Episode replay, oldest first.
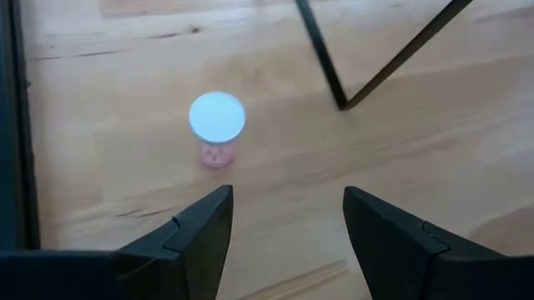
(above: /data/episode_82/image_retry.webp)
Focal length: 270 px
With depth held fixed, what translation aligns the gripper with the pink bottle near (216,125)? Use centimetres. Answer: left 3.4 cm / up 2.4 cm
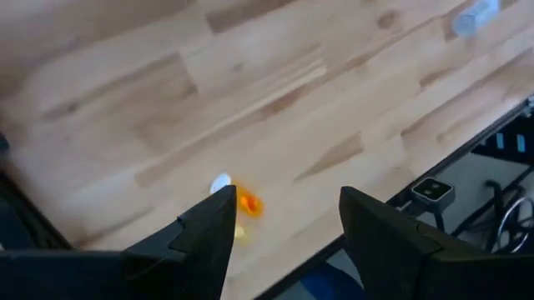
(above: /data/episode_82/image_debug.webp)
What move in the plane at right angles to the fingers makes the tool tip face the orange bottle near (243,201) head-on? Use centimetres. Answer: left 4.2 cm / down 11.5 cm
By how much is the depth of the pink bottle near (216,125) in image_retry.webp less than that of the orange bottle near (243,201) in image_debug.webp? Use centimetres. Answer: 20.9 cm
